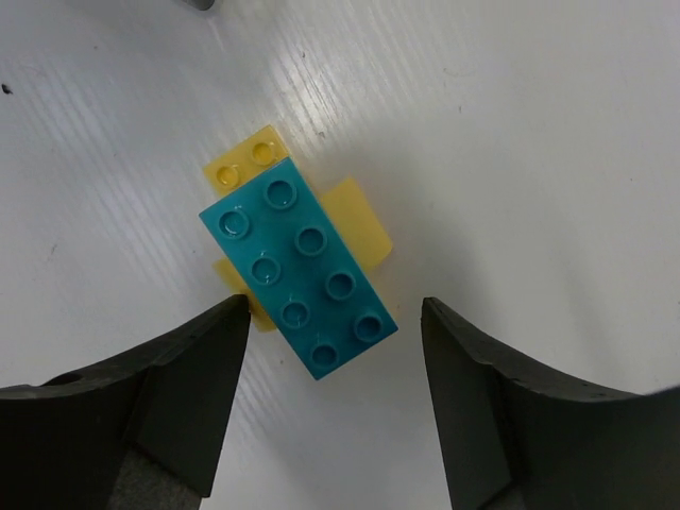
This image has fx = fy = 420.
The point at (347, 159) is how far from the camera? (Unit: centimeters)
16.5 centimeters from the camera.
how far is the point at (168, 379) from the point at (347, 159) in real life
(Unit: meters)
approx 0.108 meters
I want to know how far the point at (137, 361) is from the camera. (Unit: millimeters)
Somewhere near 87 millimeters.
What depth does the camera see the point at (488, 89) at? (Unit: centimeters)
Somewhere near 16.1 centimeters.
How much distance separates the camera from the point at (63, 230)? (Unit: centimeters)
16.8 centimeters, roughly.
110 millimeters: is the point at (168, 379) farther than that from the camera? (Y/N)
N
